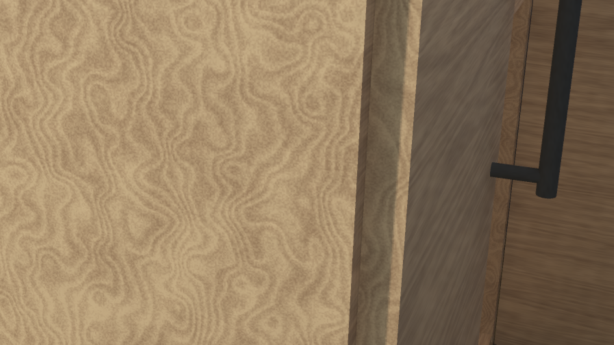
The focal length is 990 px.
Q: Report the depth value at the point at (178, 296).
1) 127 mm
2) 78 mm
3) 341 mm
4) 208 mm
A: 3
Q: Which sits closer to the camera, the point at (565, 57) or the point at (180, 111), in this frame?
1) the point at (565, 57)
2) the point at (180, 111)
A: 2
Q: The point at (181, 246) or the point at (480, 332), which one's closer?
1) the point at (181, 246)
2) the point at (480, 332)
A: 1
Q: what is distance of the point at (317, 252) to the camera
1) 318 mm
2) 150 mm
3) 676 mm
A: 1
